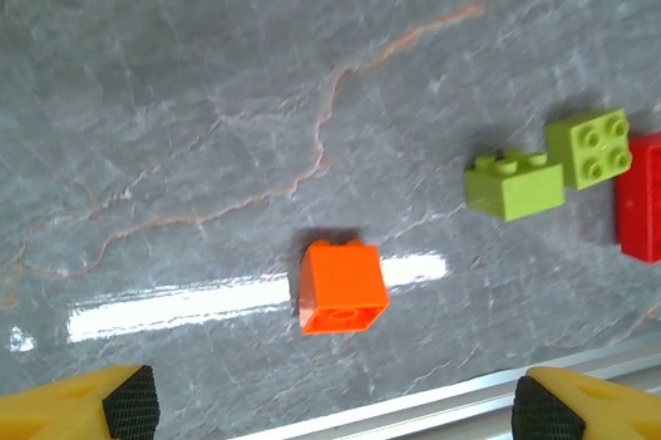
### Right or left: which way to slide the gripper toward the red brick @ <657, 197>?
The red brick @ <657, 197>? right.

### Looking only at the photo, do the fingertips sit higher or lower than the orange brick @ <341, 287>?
In the photo, the fingertips appear lower than the orange brick @ <341, 287>.

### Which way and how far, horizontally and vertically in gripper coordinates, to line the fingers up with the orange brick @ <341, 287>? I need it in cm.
Move 0.3 centimetres to the right and 4.7 centimetres down.

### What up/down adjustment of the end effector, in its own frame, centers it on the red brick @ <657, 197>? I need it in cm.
The up/down offset of the red brick @ <657, 197> from the tool axis, in the gripper's own frame, is 3.3 centimetres down.

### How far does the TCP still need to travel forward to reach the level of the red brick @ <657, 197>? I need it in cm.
Around 16.2 centimetres to go.

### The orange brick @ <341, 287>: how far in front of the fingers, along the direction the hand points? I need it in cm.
About 10.0 centimetres.

